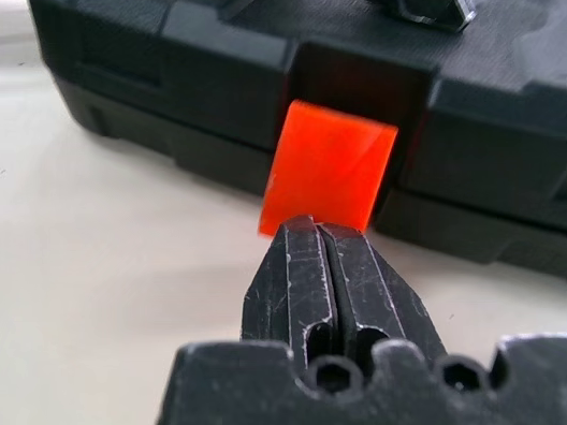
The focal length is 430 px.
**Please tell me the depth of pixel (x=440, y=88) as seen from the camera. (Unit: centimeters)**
10.5 centimeters.

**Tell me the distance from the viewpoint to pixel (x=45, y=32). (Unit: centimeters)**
14.1 centimeters.

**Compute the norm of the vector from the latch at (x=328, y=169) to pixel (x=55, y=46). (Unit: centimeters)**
10.7 centimeters.

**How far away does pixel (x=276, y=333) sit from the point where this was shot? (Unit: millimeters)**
61 millimeters.

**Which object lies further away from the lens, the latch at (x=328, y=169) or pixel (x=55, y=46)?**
Pixel (x=55, y=46).

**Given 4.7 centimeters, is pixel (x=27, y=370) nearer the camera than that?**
No.

